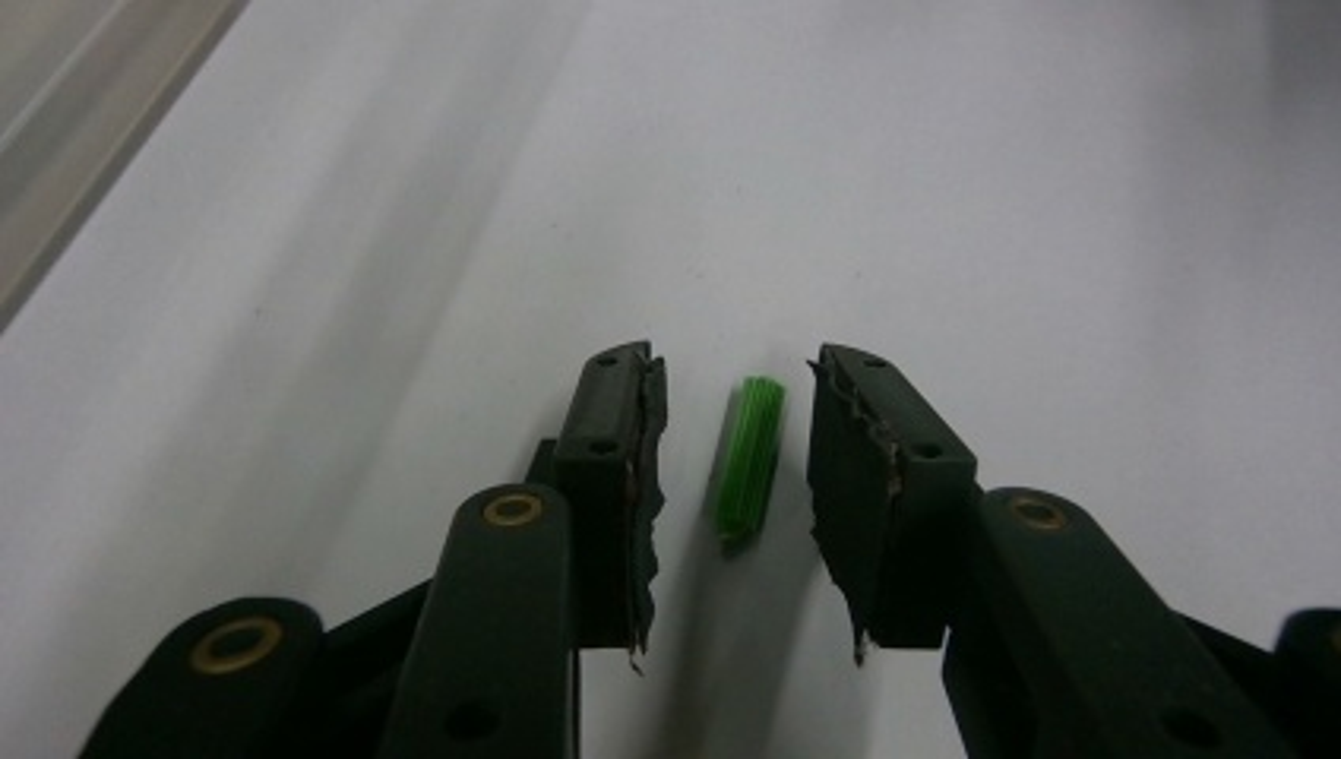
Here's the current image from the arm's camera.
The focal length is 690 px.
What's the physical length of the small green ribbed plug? 0.029 metres
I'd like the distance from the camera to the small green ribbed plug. 0.109 metres
